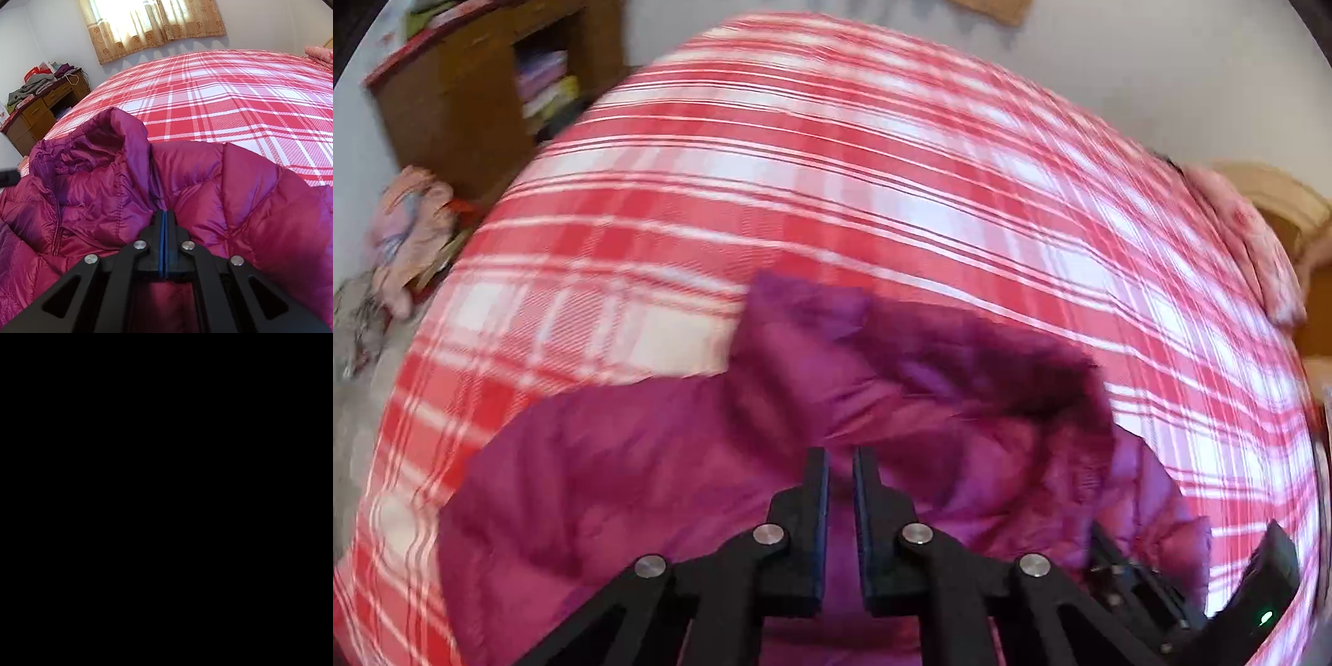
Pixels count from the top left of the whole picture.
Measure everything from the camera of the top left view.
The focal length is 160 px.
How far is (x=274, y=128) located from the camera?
15.3 cm

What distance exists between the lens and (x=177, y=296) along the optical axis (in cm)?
6.6

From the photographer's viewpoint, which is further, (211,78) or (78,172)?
(211,78)

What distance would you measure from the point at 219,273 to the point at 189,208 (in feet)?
0.181

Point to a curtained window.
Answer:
(149, 25)

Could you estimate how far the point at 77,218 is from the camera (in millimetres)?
125

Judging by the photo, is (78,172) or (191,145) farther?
(78,172)

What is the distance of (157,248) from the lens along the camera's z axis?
0.075 m

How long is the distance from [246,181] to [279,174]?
2.7cm

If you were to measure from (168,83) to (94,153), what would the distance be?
28.3 cm

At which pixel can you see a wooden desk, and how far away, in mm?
(42,115), 1075 mm

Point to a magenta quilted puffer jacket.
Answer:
[247,205]

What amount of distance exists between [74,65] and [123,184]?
2.316 m

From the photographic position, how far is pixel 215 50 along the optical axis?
745 millimetres

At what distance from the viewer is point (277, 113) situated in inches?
6.79

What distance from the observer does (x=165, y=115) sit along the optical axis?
0.236 metres

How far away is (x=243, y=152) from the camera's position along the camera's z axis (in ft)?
0.377

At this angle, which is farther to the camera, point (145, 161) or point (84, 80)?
point (84, 80)

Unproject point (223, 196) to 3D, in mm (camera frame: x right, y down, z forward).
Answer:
(39, 20, 100)

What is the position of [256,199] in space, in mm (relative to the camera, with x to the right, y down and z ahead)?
(59, 21, 89)
